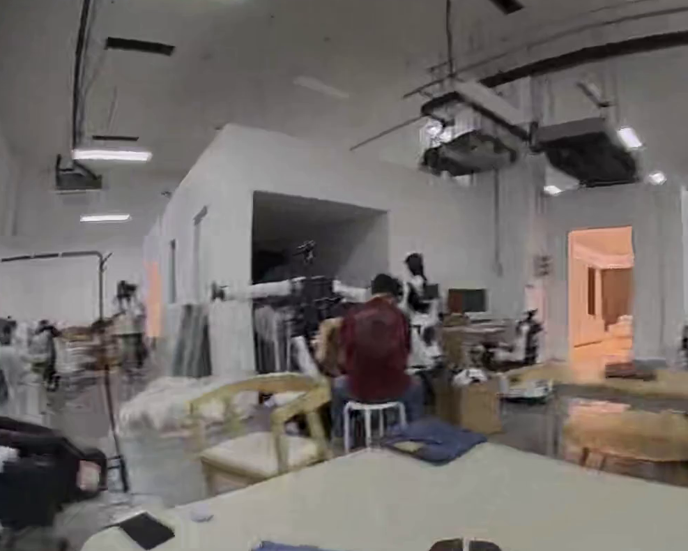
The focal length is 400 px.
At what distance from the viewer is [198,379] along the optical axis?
411.9 centimetres

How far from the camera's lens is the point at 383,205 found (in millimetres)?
5414

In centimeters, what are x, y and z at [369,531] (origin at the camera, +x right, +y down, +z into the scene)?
(2.4, 48.4, 65.7)

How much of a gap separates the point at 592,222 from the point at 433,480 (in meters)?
6.279

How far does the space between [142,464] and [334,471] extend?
241.0cm

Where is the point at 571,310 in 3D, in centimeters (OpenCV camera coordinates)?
(368.2, 46.6, 573.8)

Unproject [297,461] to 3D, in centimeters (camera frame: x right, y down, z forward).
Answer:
(-20.8, 68.7, 141.2)

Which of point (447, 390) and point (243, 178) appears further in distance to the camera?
point (243, 178)

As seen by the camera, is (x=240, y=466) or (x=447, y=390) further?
(x=447, y=390)

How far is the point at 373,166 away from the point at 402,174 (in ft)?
1.638

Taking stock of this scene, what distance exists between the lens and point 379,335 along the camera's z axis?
224.9cm

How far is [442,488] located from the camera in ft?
2.663

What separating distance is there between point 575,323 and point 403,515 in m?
6.212

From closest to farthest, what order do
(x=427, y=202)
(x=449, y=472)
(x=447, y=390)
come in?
1. (x=449, y=472)
2. (x=447, y=390)
3. (x=427, y=202)

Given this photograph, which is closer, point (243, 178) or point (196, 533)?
point (196, 533)

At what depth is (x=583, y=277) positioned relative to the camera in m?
5.836

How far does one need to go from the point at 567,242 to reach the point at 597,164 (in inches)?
62.26

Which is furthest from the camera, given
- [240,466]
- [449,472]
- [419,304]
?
[419,304]

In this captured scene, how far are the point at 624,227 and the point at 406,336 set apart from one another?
503.5 cm

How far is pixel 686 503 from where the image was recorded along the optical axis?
53.2 centimetres

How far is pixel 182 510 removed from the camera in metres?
0.777

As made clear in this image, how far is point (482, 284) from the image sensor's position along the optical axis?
624.2 centimetres

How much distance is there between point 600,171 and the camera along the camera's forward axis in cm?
498.3
